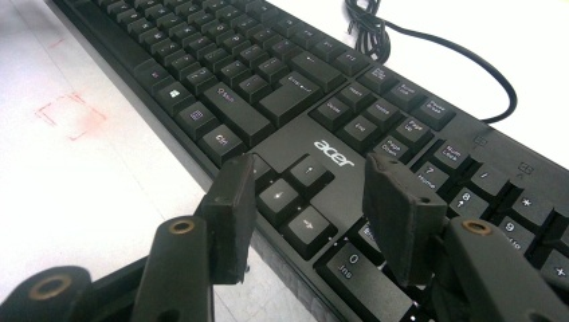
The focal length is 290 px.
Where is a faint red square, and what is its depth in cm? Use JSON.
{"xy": [67, 114], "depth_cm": 18.9}
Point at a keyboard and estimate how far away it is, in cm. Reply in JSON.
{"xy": [254, 86], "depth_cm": 17.1}
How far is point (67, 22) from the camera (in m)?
0.252
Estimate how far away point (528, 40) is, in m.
0.241
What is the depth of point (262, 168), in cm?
14.1
